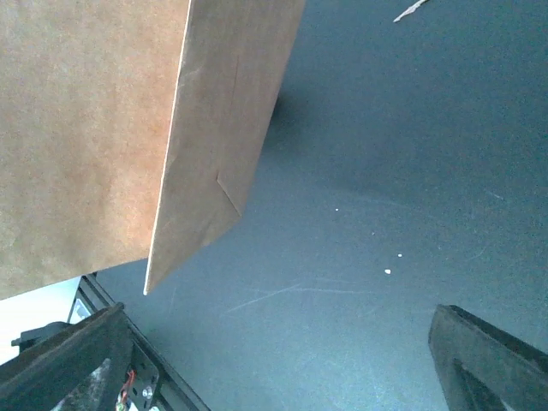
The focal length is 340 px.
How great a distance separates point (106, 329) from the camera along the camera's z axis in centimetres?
8.0

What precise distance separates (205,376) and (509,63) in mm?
444

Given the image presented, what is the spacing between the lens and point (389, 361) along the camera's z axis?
269 millimetres

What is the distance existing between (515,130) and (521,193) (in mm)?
49

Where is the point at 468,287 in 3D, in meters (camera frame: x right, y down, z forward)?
(0.145, 0.059, 0.244)

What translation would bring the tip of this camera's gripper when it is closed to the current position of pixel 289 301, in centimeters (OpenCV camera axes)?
(1.7, 6.6, 25.5)

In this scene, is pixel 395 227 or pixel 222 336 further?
pixel 222 336

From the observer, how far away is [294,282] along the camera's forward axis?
13.87 inches

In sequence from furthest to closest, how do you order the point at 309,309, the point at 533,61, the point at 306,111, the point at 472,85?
the point at 306,111, the point at 309,309, the point at 472,85, the point at 533,61

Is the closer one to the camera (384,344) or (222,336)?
(384,344)

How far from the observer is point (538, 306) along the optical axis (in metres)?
0.215

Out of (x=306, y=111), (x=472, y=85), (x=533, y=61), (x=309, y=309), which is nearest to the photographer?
(x=533, y=61)

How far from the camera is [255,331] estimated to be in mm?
372

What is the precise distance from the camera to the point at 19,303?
693 mm

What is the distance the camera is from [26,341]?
1.412 feet

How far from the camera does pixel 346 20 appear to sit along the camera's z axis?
0.387 m

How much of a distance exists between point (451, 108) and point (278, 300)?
24.7 cm

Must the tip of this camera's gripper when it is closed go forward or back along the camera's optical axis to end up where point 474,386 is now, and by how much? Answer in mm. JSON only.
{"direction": "back", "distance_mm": 20}

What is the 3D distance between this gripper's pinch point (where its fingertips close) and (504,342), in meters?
0.053

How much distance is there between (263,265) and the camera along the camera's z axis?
0.388m

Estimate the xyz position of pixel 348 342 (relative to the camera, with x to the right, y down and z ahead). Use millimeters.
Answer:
(69, 121, 297)

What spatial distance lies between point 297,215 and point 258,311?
11.7 centimetres

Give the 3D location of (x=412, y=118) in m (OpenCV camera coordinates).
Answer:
(0.129, -0.080, 0.304)

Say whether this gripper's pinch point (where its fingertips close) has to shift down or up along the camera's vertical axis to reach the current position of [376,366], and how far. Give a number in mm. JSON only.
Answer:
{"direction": "down", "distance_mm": 99}

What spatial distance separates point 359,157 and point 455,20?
0.145 m

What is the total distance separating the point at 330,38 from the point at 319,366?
36.1 cm

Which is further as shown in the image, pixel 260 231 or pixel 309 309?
pixel 260 231
